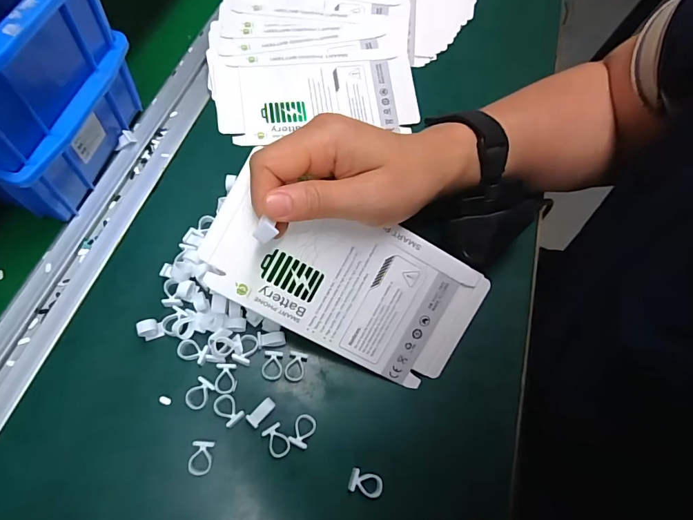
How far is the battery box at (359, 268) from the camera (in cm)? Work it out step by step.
Edge pixels: (215, 215), (462, 336)
Physical span ≈ 17.0 cm
Span in pixels = √((462 − 215)² + (336 − 215)²) = 275 px
Focal length ≈ 400 px
Depth = focal length × physical span ÷ span in pixels = 400 × 17.0 ÷ 275 = 24.7 cm
